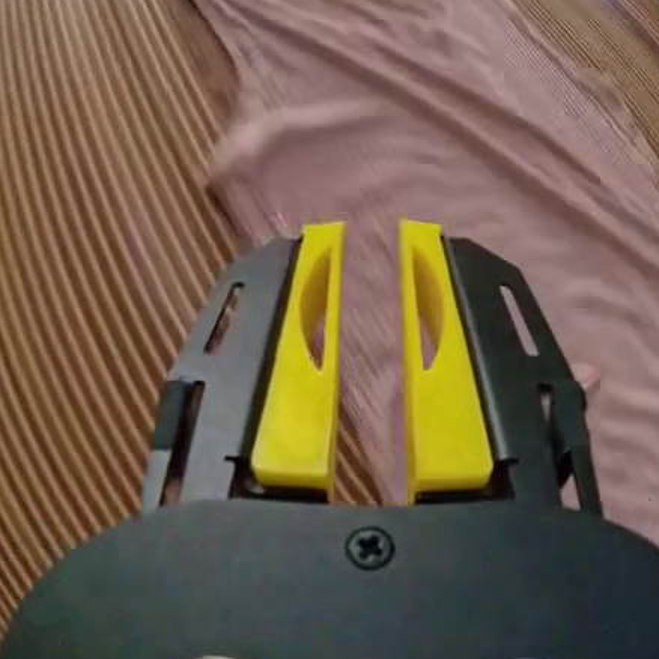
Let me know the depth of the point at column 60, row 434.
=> Close to 26.2 cm.
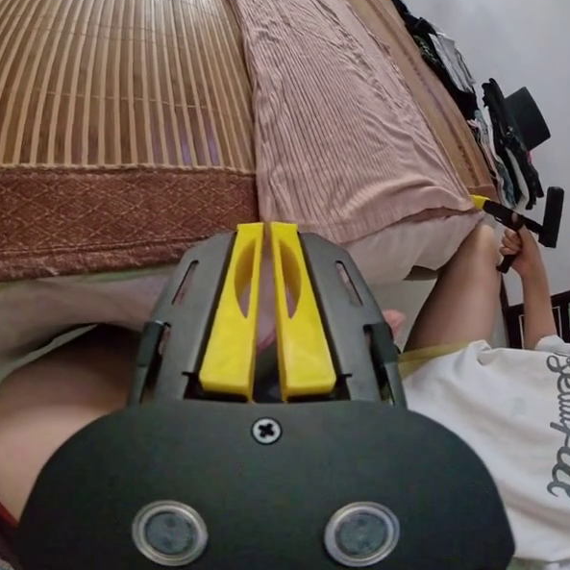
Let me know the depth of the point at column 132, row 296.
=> Close to 19.2 cm.
